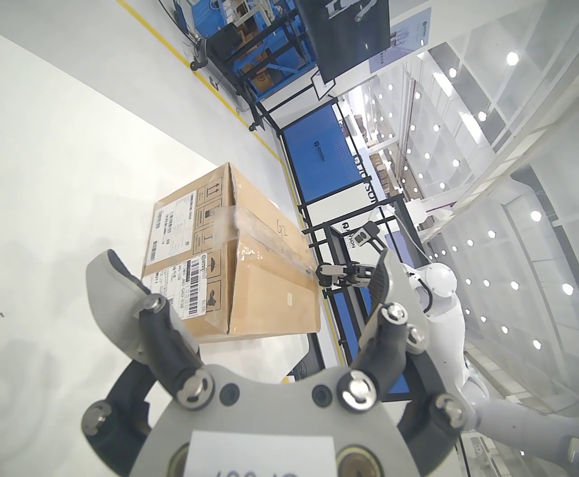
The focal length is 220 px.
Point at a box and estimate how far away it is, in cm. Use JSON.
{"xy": [230, 262], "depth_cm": 25.2}
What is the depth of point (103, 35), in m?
1.120
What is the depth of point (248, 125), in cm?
277.9
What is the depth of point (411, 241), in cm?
93.1
